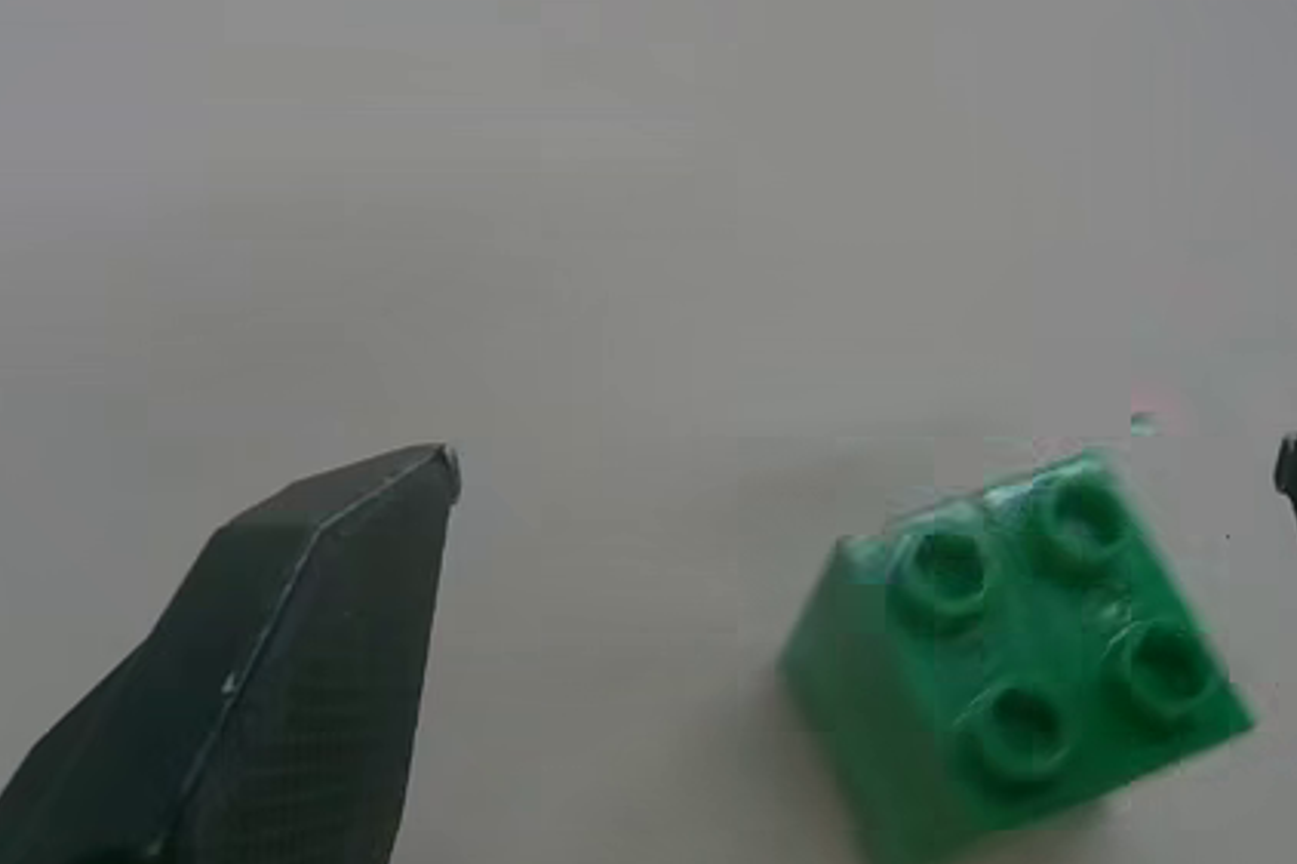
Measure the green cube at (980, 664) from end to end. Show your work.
True size ≈ 4.0 cm
Edge pixels: (817, 737), (1171, 579)
Size in pixels = √((1171 - 817)² + (737 - 579)²) = 388 px
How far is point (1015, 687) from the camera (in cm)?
10.7
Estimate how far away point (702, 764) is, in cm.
12.8
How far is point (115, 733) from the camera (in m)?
0.060
